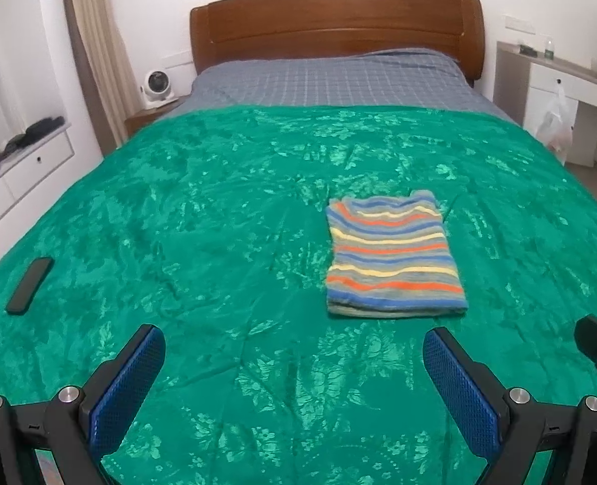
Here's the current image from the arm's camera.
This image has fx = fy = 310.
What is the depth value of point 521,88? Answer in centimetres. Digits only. 126.9
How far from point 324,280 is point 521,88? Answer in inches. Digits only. 71.3
